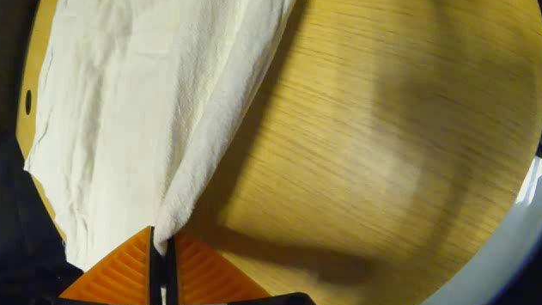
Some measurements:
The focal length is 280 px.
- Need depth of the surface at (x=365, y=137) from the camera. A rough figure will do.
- 4 in
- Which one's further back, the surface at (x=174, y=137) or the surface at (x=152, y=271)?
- the surface at (x=174, y=137)
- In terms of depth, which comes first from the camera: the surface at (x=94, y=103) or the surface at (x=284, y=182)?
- the surface at (x=284, y=182)
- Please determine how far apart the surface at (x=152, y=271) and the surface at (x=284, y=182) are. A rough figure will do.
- 3 in
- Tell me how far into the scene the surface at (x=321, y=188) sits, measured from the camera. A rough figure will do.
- 4 in
